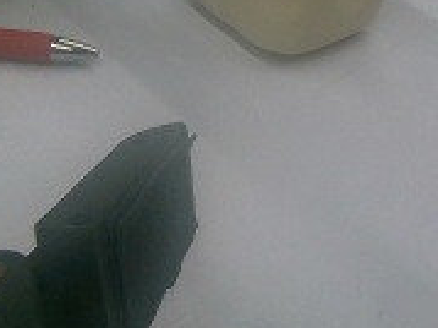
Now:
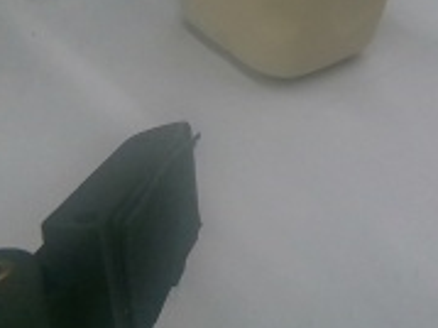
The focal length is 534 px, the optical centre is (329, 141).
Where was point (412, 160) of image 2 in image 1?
[416, 139]
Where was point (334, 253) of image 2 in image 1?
[341, 232]
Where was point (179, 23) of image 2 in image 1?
out of view
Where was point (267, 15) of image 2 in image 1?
out of view
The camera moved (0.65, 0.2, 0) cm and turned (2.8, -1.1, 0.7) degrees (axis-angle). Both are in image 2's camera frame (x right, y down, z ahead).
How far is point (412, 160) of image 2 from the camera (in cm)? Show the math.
Match in image 1: (416, 139)
Lens distortion: small
Corrected for the turn = (416, 139) rotated by (-2.8, 1.1, -0.7) degrees = (427, 164)
Shift in x = 427 − 412 = 15 px
Pixels from centre = 427 − 329 = 98 px
Depth = (focal length × move right − pixels from centre × move ahead) ÷ shift = (534 × 0.65 − 98 × 0) ÷ 15 = (347.1 − 0) ÷ 15 = 347.1 ÷ 15 = 23.1 cm
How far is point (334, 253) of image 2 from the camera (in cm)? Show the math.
Match in image 1: (341, 232)
Lens distortion: small
Corrected for the turn = (341, 232) rotated by (-2.8, 1.1, -0.7) degrees = (353, 259)
Shift in x = 353 − 334 = 19 px
Pixels from centre = 353 − 329 = 24 px
Depth = (focal length × move right − pixels from centre × move ahead) ÷ shift = (534 × 0.65 − 24 × 0) ÷ 19 = (347.1 − 0) ÷ 19 = 347.1 ÷ 19 = 18.3 cm
